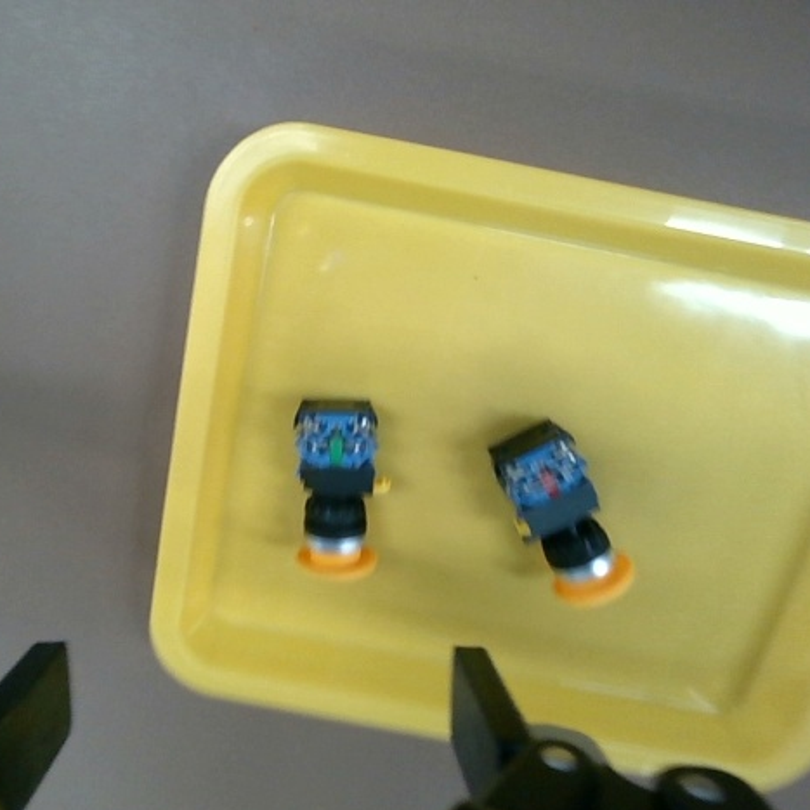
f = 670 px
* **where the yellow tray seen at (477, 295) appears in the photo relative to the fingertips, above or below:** above
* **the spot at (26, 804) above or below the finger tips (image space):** below
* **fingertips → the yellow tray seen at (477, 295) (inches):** 8
